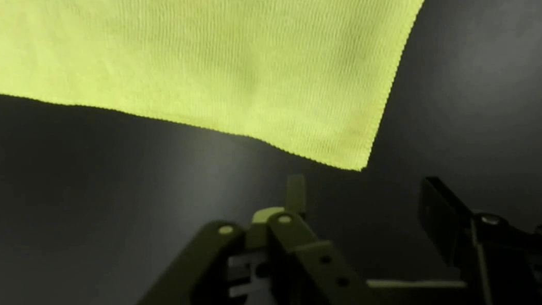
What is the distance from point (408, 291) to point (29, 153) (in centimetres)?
26.8

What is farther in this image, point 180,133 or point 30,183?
point 30,183

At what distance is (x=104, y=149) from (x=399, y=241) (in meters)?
0.220

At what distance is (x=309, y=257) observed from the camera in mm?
97

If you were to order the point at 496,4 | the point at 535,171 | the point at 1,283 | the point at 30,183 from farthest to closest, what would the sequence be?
the point at 1,283 → the point at 30,183 → the point at 535,171 → the point at 496,4

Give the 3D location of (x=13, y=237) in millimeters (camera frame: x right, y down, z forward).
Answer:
(-214, 71, 331)

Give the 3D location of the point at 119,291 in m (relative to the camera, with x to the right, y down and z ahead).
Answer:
(-0.131, 0.120, 0.339)

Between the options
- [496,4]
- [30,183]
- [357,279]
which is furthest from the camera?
[30,183]

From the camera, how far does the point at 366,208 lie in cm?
26.7

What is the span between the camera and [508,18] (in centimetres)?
18.1

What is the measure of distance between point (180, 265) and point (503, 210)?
235 mm

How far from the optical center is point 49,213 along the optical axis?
0.307 meters

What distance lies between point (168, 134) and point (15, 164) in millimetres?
124

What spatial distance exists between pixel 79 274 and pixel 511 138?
0.359 metres

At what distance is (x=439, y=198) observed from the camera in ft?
0.465

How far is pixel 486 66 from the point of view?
19.7 centimetres

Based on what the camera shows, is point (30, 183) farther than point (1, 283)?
No

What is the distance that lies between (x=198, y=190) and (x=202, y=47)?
0.107 metres

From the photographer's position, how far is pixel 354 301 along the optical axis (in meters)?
0.081

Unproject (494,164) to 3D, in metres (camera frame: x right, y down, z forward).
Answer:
(0.142, 0.007, 0.233)

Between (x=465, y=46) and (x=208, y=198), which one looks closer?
(x=465, y=46)

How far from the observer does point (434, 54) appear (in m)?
0.198

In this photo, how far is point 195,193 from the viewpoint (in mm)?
267
